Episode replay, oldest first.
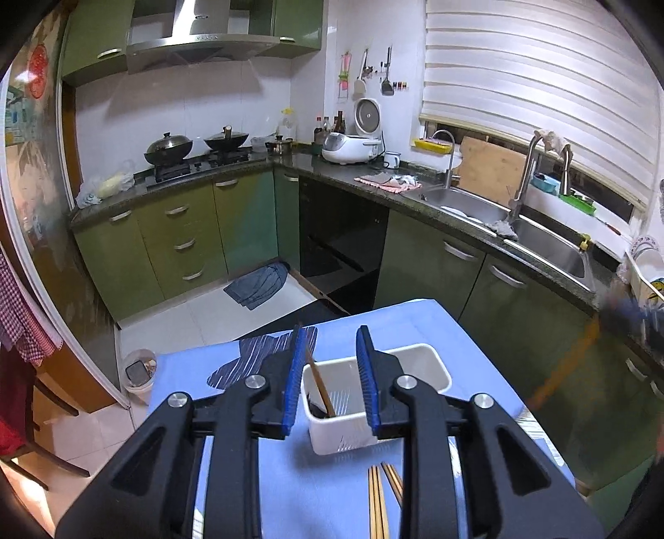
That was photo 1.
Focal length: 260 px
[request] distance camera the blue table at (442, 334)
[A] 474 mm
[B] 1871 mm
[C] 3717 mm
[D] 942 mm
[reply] A
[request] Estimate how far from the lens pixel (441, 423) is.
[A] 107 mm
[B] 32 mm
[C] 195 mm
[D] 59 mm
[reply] D
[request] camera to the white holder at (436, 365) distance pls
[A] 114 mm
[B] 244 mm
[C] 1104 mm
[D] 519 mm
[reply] B
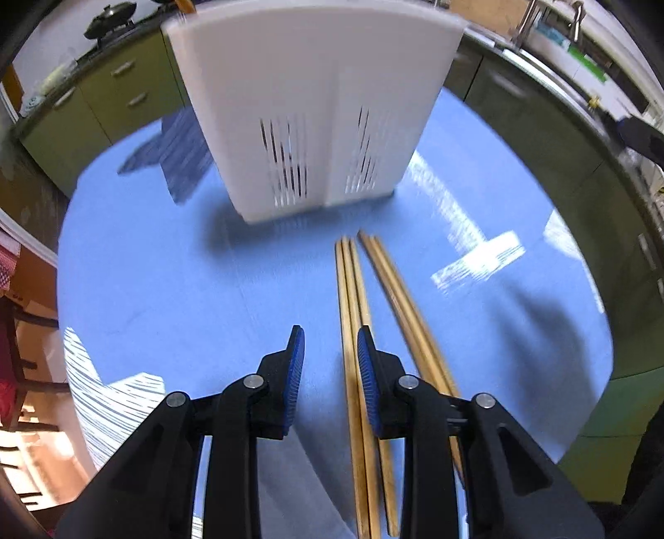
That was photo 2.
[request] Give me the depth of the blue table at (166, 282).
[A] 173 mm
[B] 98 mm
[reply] A
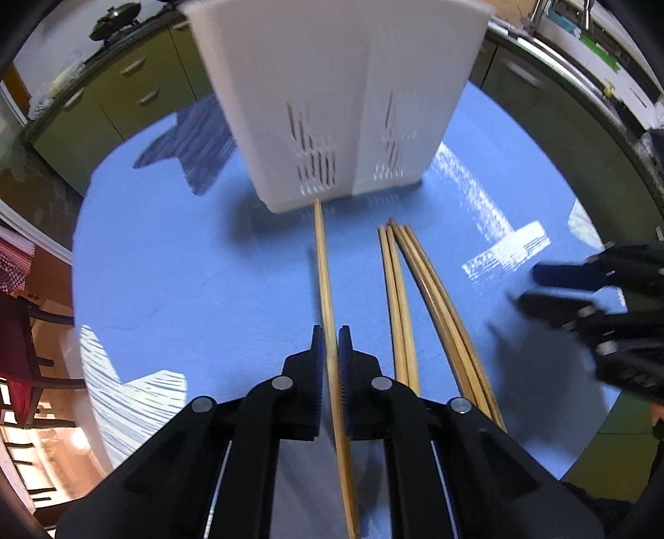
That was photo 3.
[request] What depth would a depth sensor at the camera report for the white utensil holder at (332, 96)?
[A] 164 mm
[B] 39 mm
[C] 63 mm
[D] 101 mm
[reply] D
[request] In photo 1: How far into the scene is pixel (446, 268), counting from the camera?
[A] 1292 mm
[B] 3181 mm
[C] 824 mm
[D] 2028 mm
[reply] C
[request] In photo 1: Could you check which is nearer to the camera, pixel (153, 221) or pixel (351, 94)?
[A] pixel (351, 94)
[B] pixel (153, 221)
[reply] B
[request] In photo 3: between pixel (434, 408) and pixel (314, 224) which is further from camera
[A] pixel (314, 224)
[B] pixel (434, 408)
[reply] A
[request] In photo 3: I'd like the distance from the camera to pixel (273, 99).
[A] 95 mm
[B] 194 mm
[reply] A
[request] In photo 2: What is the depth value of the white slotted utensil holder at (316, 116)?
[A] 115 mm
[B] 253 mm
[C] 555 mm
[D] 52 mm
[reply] A
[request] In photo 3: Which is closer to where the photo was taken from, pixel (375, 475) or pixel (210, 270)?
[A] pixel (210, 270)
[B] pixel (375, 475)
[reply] B
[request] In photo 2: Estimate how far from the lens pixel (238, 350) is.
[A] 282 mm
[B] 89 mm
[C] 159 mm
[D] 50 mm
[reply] C
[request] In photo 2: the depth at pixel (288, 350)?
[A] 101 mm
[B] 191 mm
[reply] A
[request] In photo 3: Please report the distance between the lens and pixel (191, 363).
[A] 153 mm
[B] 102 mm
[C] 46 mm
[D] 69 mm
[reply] A
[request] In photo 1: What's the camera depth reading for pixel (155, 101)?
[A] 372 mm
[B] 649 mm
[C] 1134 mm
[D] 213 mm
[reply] C
